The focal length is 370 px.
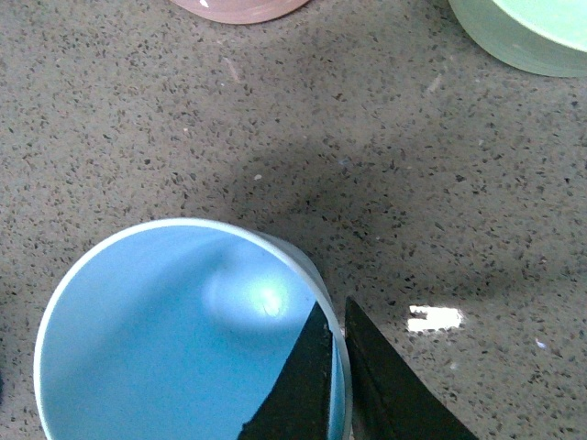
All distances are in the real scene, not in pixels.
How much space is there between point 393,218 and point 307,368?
94 millimetres

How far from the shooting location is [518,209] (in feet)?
0.470

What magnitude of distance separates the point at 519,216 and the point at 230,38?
14.3 centimetres

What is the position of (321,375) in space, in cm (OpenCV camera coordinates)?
(0.5, 2.9, 6.9)

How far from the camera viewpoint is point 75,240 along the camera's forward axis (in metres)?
0.177

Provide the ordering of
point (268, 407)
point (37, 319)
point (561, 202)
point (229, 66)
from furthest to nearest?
point (37, 319)
point (229, 66)
point (561, 202)
point (268, 407)

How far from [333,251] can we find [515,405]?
95 mm

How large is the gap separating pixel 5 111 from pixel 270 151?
0.139 m

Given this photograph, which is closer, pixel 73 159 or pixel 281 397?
pixel 281 397

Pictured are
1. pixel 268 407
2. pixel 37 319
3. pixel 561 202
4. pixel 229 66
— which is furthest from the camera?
pixel 37 319

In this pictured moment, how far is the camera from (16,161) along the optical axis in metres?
0.182

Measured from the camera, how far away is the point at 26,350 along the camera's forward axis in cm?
18.4

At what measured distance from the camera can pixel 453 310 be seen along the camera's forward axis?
14.8 cm

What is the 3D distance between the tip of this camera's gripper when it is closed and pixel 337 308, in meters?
0.058

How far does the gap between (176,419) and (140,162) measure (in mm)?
112

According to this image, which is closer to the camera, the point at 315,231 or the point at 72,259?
the point at 315,231

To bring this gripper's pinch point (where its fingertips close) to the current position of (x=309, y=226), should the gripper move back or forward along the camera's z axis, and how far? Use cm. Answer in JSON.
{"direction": "forward", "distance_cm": 5.7}

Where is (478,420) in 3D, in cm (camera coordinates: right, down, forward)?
(7.5, 8.0, 14.8)

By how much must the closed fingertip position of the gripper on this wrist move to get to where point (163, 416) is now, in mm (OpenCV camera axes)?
(-47, 35, 9)

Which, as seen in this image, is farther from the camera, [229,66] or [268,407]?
[229,66]

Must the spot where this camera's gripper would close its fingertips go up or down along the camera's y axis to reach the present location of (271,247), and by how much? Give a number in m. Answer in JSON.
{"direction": "up", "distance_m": 0.017}

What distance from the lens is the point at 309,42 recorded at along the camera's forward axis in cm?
15.6

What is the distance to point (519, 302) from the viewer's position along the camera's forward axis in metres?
0.144

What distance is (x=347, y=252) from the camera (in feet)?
0.509

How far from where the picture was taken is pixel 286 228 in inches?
6.27

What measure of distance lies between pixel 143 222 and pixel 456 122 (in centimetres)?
14.4

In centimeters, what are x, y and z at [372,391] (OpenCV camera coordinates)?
(1.5, 3.1, 6.8)
